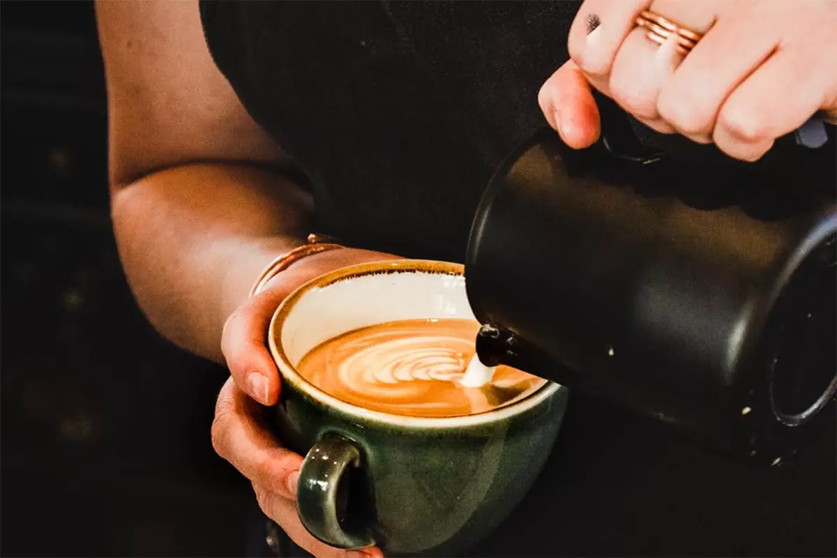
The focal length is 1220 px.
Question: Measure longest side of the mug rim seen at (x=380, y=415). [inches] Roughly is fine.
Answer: 4 in

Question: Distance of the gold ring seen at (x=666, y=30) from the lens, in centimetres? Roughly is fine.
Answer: 37 cm

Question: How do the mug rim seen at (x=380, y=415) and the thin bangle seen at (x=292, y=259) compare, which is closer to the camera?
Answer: the mug rim

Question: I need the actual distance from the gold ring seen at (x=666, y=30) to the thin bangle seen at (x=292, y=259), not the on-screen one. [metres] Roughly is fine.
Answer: 0.26 m

